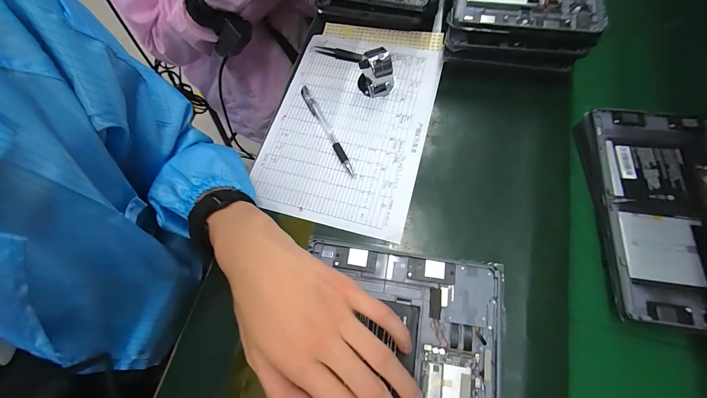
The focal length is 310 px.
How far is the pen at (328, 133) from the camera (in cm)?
42.4
